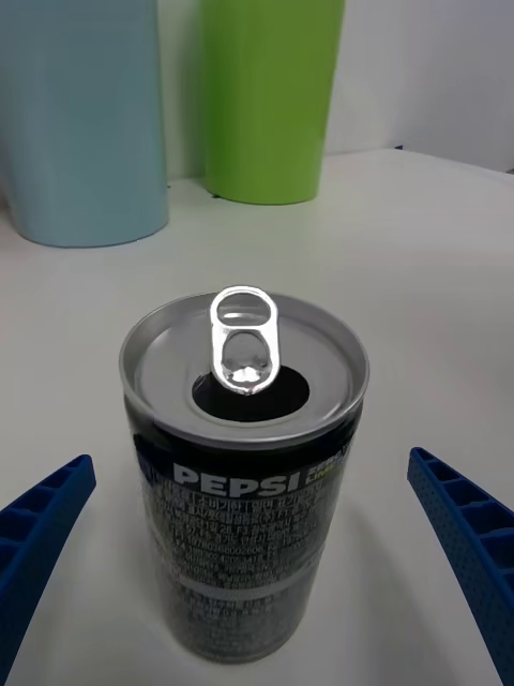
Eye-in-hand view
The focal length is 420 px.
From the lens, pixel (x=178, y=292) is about thirteen inches away.
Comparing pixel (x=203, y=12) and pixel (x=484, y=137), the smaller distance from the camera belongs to pixel (x=203, y=12).
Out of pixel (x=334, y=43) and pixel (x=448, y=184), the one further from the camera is pixel (x=448, y=184).
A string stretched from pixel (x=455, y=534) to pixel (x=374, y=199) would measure twenty inches.
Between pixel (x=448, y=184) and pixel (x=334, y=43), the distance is eleven inches.
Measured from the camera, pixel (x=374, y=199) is twenty-one inches away.
